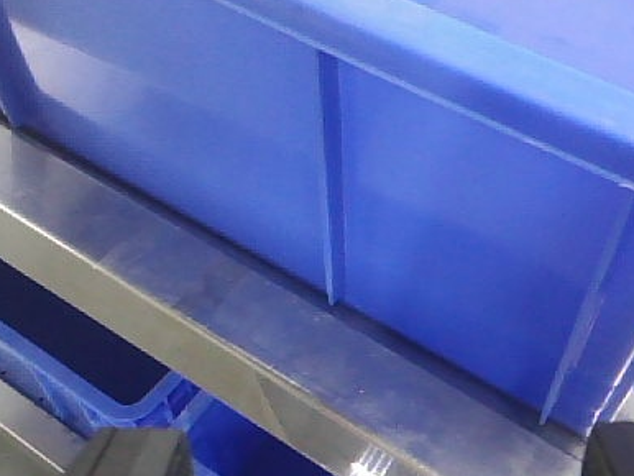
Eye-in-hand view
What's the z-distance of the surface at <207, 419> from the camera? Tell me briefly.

It's about 69.8 cm away.

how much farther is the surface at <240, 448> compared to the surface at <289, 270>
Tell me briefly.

About 41.7 cm further away.

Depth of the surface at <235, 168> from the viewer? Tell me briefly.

Roughly 33.0 cm from the viewpoint.

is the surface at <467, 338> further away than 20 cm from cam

Yes

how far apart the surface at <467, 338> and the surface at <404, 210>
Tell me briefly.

Around 6.2 cm, point to point.

